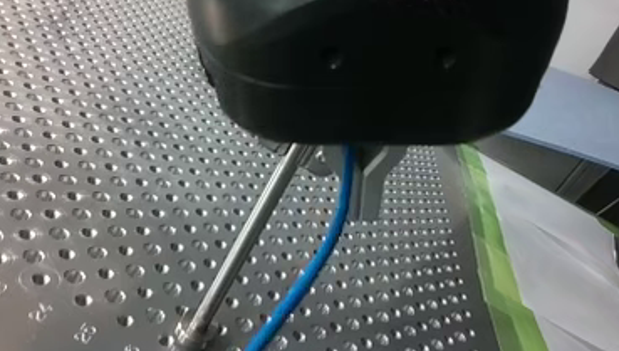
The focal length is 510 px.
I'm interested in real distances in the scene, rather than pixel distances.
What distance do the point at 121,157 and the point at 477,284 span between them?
0.29 meters

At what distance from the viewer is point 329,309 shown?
0.30m

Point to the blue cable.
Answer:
(312,267)

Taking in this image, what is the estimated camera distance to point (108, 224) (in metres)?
0.27

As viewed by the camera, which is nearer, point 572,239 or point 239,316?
point 239,316

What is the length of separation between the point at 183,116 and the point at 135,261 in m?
0.18

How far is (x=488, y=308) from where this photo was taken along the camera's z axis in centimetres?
39.3

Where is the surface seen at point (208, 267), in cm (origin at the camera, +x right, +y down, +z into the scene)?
(-5.5, 5.0, 28.0)

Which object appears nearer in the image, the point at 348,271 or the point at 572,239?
the point at 348,271

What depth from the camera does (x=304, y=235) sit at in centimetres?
35.2

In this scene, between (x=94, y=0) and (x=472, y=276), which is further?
(x=94, y=0)

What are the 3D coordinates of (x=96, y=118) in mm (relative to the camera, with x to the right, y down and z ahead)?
(-144, -38, 349)

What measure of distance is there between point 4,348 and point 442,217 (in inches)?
15.34

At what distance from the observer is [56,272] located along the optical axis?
230 mm

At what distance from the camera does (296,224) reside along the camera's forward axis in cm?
36.1

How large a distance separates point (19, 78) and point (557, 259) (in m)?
0.56

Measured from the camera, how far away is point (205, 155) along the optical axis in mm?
378

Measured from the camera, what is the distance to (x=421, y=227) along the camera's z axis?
45.4 centimetres
